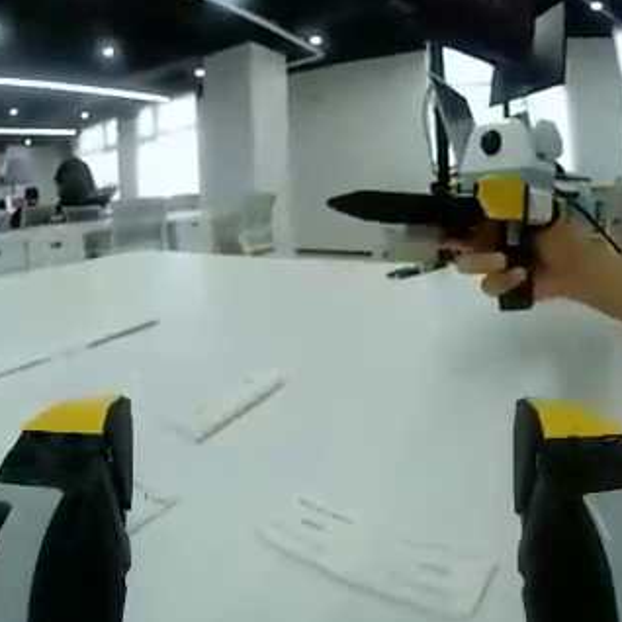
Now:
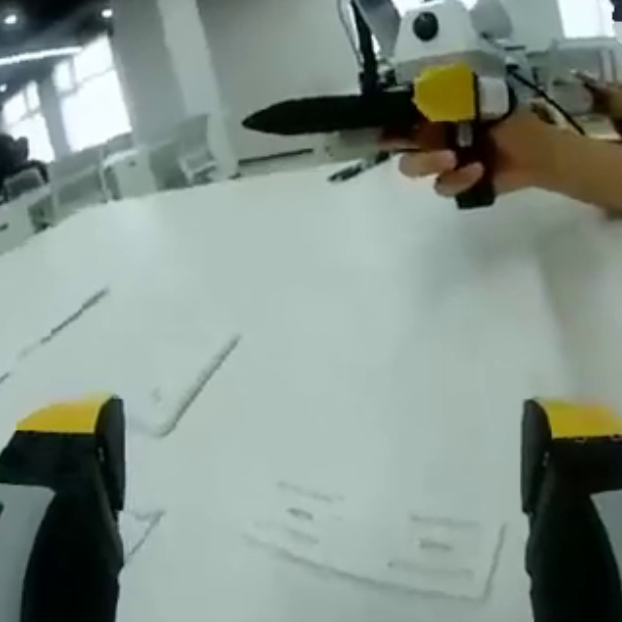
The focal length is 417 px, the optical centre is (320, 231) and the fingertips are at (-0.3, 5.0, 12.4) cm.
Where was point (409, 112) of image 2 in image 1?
[470, 212]
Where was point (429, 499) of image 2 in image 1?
[432, 528]
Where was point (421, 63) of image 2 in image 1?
[483, 173]
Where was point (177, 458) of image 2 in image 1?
[206, 462]
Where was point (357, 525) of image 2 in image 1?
[364, 542]
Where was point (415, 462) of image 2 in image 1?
[426, 501]
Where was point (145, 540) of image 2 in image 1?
[155, 520]
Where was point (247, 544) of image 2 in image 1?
[260, 543]
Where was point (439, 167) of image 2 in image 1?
[488, 267]
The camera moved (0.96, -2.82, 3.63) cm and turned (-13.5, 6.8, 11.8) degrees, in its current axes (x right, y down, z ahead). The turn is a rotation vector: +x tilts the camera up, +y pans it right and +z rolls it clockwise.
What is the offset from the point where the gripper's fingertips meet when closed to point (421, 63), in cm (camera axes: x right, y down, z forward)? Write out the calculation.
Match in image 1: (483, 173)
Lens distortion: too large to triangulate
Estimated depth: about 29.1 cm
Right of the camera: about 7.7 cm
Down from the camera: about -12.7 cm
From the fingertips = (right, down, depth) - fingertips = (7.7, -12.7, 29.1) - (-0.3, 5.0, 12.4) = (8.0, -17.7, 16.7) cm
Is that point where the fingertips would close? no
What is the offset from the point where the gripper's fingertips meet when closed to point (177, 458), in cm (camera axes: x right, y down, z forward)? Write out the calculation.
Match in image 1: (206, 462)
Lens distortion: significant, but it mostly cancels in the depth
Without the rotation = (206, 462) rotated by (13.5, -6.8, -11.8) degrees = (203, 373)
Shift in y = 373 - 458 = -85 px
Pixels from centre = 373 - 231 = 142 px
Depth = (focal length * move down - pixels from centre * move ahead) / shift = (417 * (-2.82) - 142 * 3.63) / (-85) = (-1175.94 - 515.46) / (-85) = -1691.4 / (-85) = 19.9 cm
Right of the camera: about -8.1 cm
Down from the camera: about 12.7 cm
From the fingertips = (right, down, depth) - fingertips = (-8.1, 12.7, 19.9) - (-0.3, 5.0, 12.4) = (-7.8, 7.7, 7.5) cm
Is that point where the fingertips would close? no
